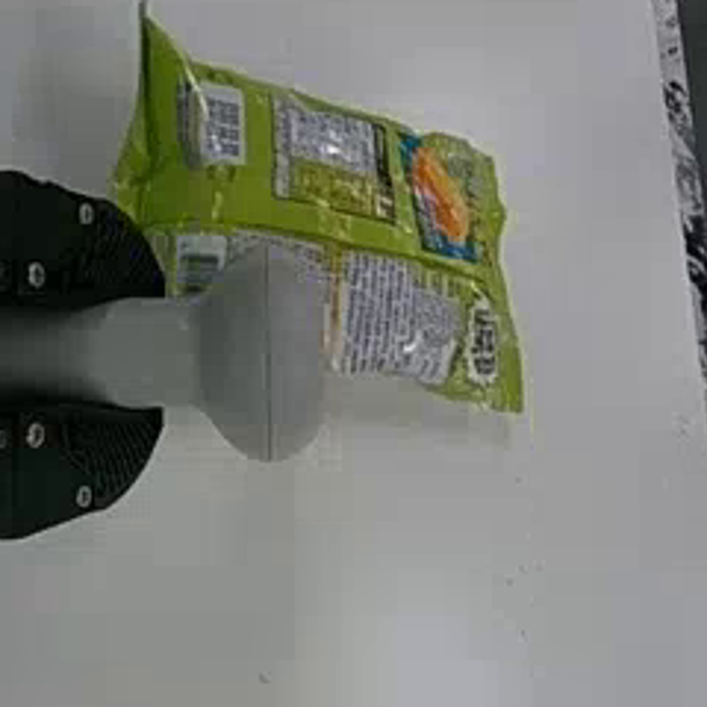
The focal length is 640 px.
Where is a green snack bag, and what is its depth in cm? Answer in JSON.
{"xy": [254, 166], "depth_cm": 28.0}
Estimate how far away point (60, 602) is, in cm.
25.9
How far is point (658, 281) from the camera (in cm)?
52.5
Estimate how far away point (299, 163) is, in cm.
29.2
